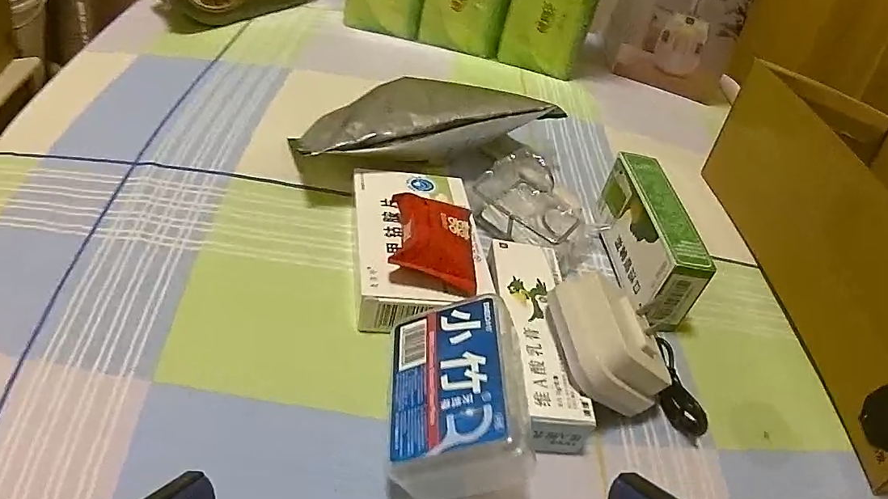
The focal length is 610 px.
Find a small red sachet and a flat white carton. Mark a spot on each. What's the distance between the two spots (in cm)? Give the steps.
Small red sachet: pixel (435, 238), depth ≈ 30.5 cm
Flat white carton: pixel (376, 268), depth ≈ 30.7 cm
Offset in the image plane ≈ 3.4 cm
Depth offset = 30.7 - 30.5 = 0.2 cm
Distance = √(offset in the image plane² + depth offset²) = √(3.4² + 0.2²) = 3.4 cm
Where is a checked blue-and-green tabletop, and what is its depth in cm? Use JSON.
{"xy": [100, 268], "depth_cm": 30.5}
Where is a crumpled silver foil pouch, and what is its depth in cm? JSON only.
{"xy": [416, 128], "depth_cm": 36.9}
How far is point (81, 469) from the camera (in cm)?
22.7
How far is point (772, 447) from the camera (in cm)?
30.6
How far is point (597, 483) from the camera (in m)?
0.272
